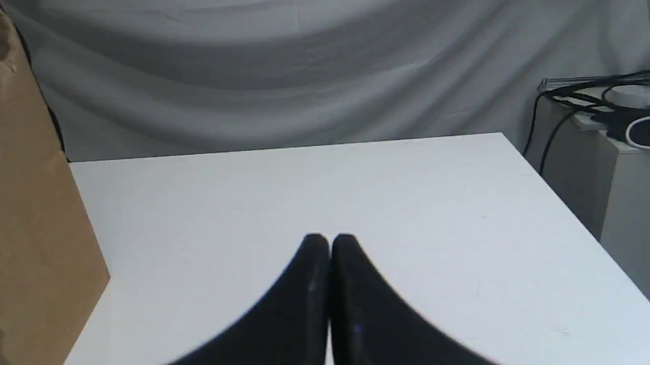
Prompt: How far is the surface at [203, 119] from the surface at [177, 112]?
Response: 6.9 cm.

Prompt: Please verify whether the lens is less than 90 cm from the surface at [120, 56].
Response: Nope.

Prompt: Give me the direct distance from the surface at [76, 30] to the surface at [414, 29].
Response: 81.8 cm.

Prompt: From this vantage point, how far off is the surface at [203, 119]?
Response: 124.9 cm.

Prompt: Compute the depth of the surface at [320, 71] in camera coordinates.
Response: 120.0 cm.

Prompt: If I'm looking through this camera, how far away is the surface at [414, 29]?
Response: 116.0 cm.

